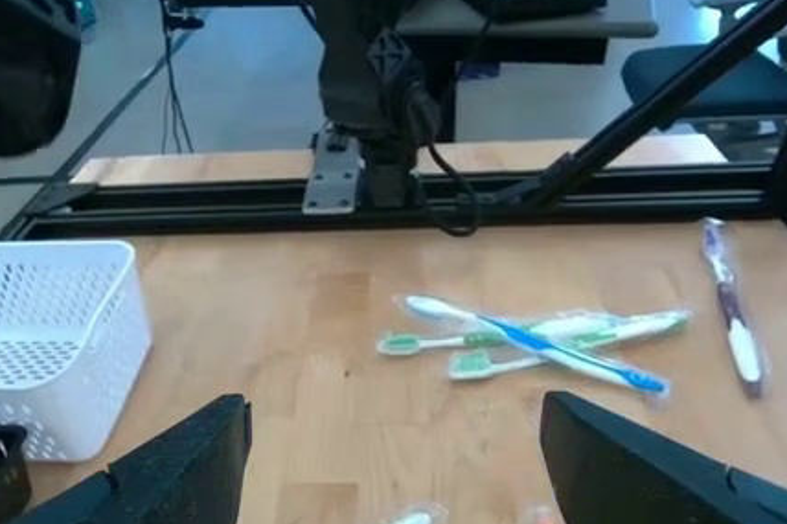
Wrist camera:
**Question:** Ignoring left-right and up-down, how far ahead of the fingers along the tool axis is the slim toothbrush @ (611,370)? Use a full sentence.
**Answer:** The fingertips would come level with the slim toothbrush @ (611,370) after a forward move of 0.277 metres.

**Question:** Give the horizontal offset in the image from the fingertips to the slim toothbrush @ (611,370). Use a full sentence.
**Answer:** Taken left-right from the claw, the slim toothbrush @ (611,370) is located 0.180 metres right.

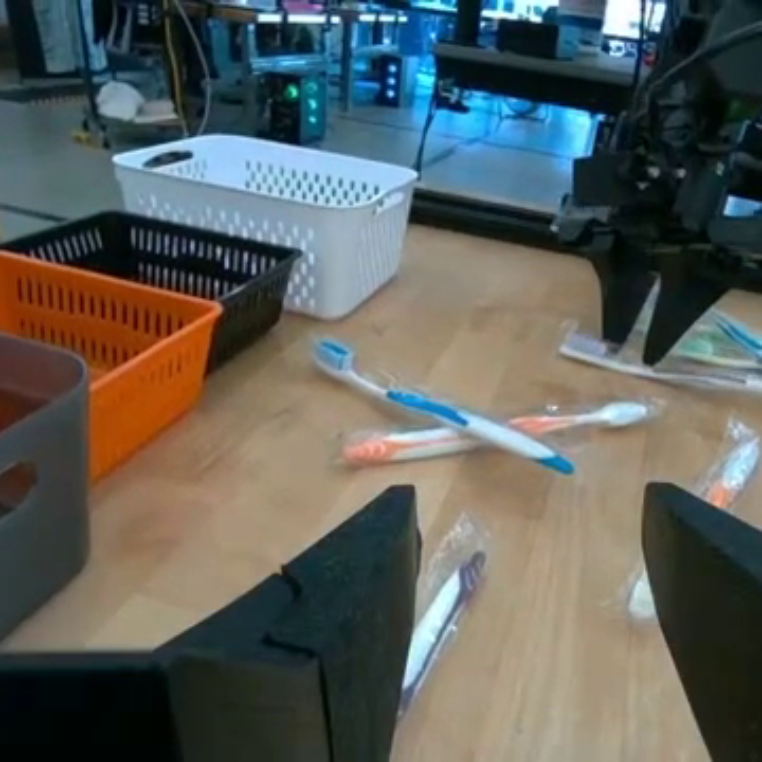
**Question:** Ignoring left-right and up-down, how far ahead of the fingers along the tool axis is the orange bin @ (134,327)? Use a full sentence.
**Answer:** The fingertips would come level with the orange bin after a forward move of 0.265 metres.

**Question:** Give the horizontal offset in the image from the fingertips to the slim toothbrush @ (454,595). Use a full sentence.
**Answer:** Taken left-right from the claw, the slim toothbrush @ (454,595) is located 0.014 metres left.

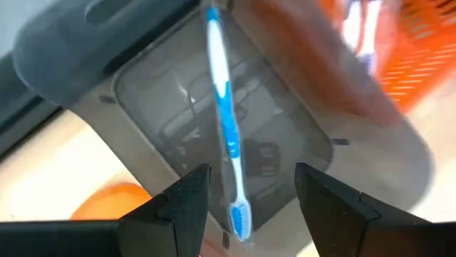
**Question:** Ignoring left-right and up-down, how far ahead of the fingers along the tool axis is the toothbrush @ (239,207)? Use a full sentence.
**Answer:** The fingertips would come level with the toothbrush @ (239,207) after a forward move of 0.056 metres.

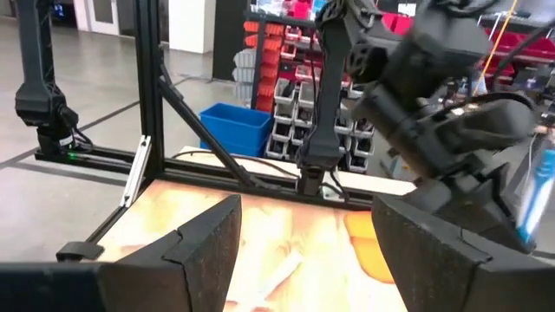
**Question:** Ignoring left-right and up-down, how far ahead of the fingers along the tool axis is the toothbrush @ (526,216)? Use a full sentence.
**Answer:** The fingertips would come level with the toothbrush @ (526,216) after a forward move of 0.119 metres.

